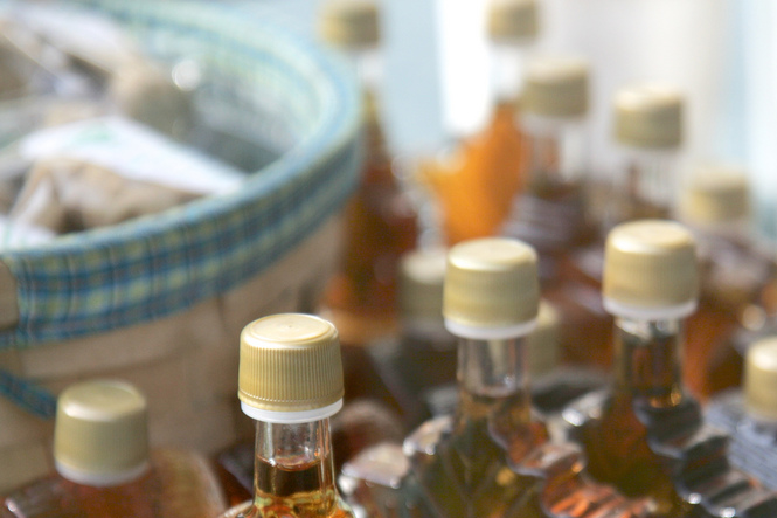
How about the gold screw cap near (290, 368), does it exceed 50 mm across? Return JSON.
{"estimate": false}
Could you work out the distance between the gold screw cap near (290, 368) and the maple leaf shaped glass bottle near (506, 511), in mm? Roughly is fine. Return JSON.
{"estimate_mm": 89}
